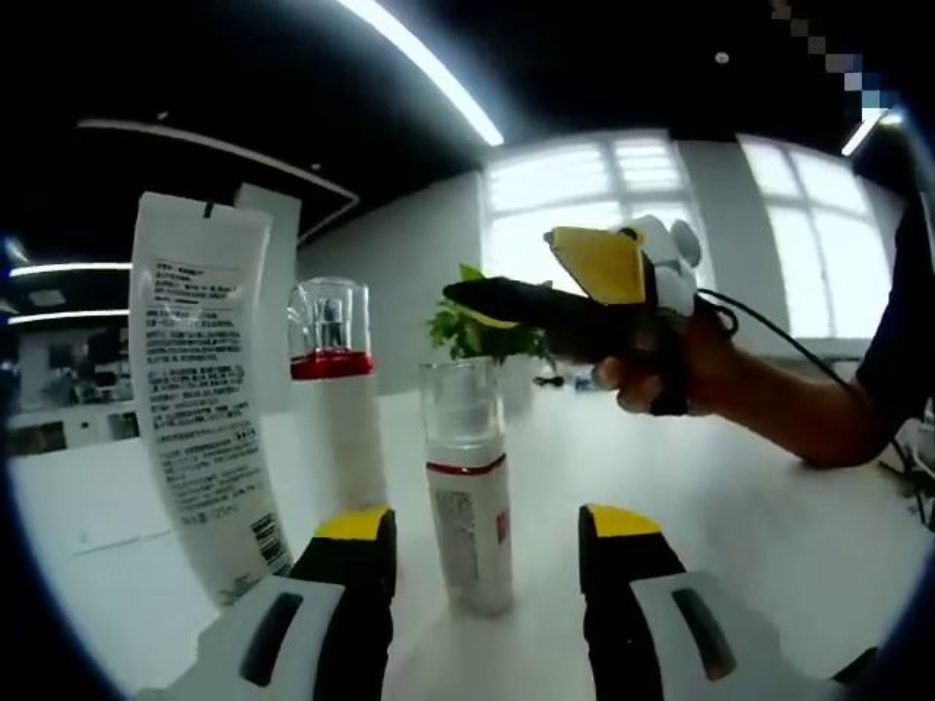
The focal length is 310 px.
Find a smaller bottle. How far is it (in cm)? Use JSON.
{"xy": [468, 497], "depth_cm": 11.1}
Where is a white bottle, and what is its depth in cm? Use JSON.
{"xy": [333, 395], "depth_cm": 13.0}
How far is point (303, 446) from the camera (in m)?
0.130
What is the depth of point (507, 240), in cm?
233.6
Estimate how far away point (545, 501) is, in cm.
24.6
